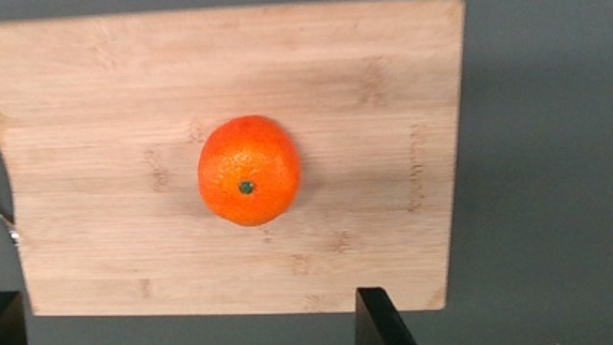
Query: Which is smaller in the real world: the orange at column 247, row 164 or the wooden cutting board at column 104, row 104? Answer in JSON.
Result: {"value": "orange"}
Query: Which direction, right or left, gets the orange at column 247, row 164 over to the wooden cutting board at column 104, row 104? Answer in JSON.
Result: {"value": "left"}
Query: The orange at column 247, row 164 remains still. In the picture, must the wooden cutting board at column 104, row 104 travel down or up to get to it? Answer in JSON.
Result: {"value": "down"}
